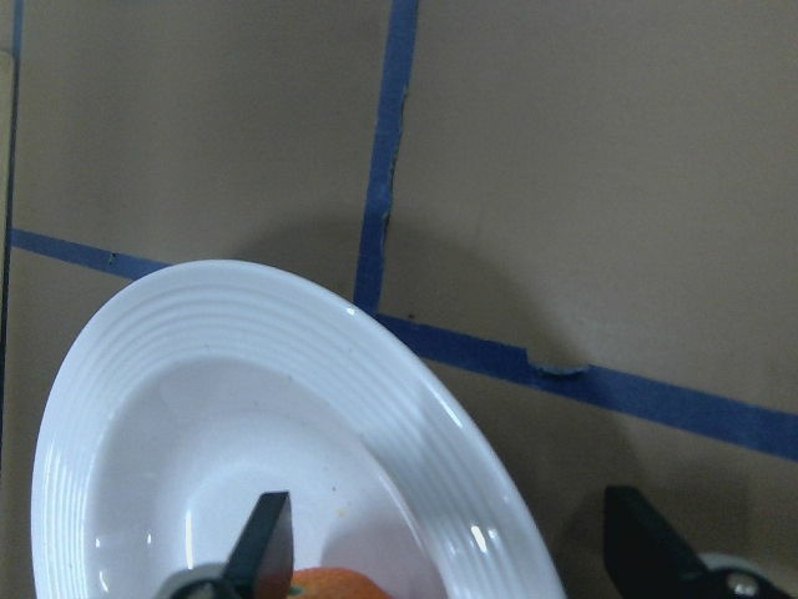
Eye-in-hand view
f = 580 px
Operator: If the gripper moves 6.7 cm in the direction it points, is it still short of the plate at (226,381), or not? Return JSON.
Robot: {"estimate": false}
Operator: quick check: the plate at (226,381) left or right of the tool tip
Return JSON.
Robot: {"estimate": "left"}
